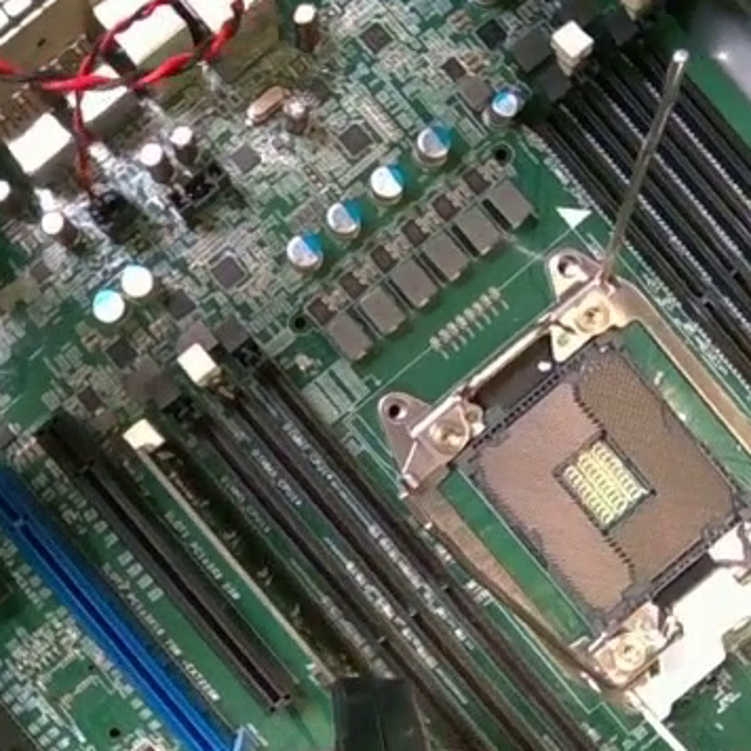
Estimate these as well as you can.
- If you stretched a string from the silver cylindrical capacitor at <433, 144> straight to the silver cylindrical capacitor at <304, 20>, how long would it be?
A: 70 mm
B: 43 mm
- B
